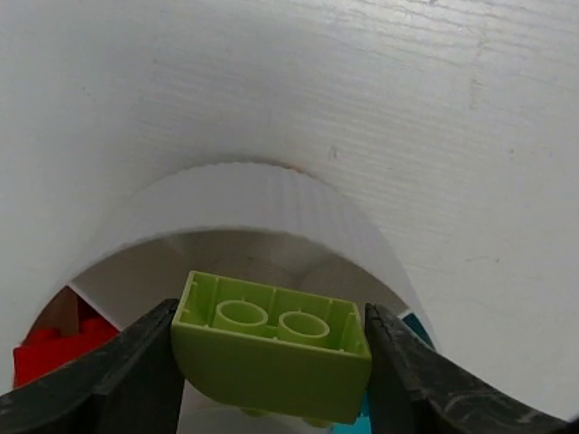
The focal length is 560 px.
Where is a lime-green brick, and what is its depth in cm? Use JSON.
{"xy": [255, 345], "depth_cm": 12.5}
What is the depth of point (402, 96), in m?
0.23
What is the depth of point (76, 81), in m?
0.23
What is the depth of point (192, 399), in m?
0.16
